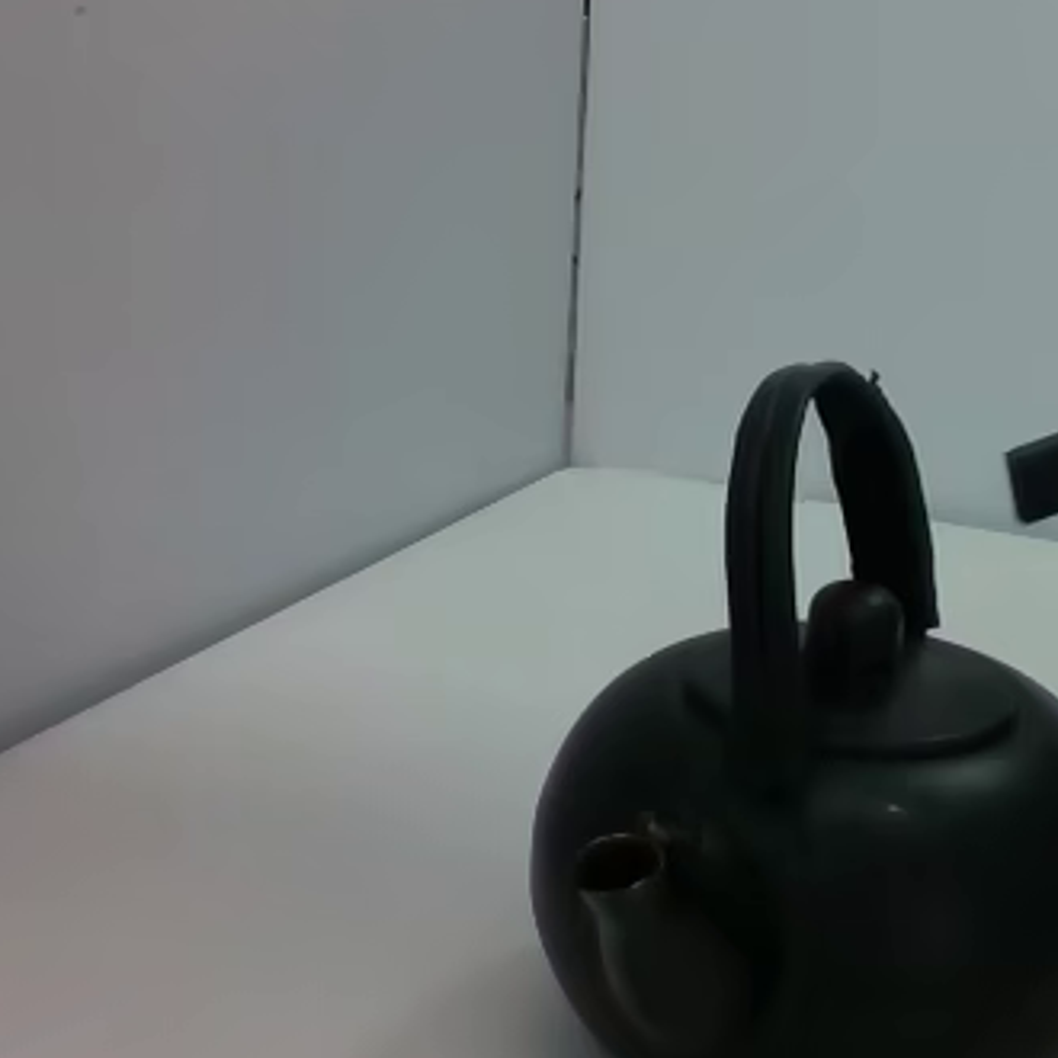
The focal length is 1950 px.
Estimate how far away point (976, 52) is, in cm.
79.4
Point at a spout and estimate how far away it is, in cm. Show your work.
Location: (678, 982)
Edge pixels: (606, 980), (700, 914)
Apparent size = √((700 − 606)² + (980 − 914)²) = 115 px
Physical size ≈ 2.1 cm
Depth = focal length × physical size / apparent size = 1950 × 2.1 / 115 = 35.6 cm
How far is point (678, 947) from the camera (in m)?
0.348
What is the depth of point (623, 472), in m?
0.894
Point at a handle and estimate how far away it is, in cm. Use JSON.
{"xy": [864, 431], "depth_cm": 44.0}
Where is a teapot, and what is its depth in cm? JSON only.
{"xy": [841, 880], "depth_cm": 37.3}
